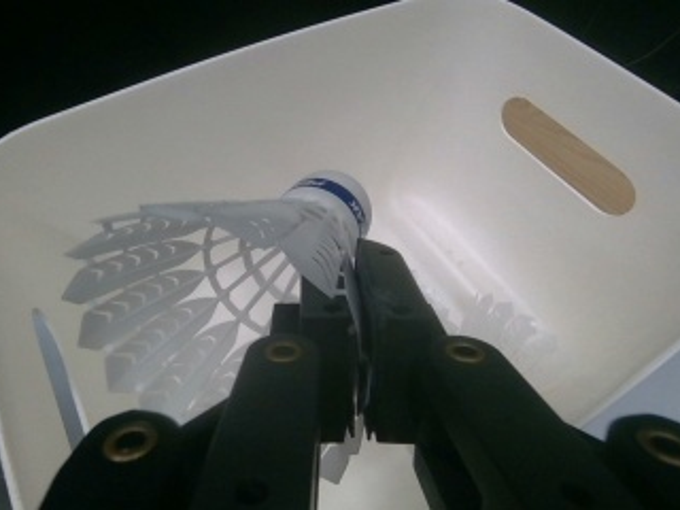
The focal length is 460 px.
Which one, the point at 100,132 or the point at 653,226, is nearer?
the point at 100,132

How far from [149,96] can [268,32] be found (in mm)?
1189

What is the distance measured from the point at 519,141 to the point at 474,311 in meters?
0.105

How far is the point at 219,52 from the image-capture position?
3.953ft

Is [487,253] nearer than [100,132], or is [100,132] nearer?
[100,132]

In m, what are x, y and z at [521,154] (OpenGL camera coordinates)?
(0.100, 0.056, -0.265)

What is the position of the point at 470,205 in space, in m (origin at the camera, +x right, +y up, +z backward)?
(0.084, 0.032, -0.308)

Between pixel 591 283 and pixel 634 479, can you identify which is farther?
pixel 591 283

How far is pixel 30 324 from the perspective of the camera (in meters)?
0.155

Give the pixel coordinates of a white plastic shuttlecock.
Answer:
(202,277)

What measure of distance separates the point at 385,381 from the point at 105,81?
1249mm

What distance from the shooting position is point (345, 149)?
28.8cm

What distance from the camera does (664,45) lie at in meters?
1.189

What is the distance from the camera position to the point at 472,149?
0.288 meters

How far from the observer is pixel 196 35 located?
44.45 inches

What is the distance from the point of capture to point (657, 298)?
220 mm

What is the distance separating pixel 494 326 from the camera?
0.292 metres

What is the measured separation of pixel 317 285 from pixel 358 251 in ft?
0.079
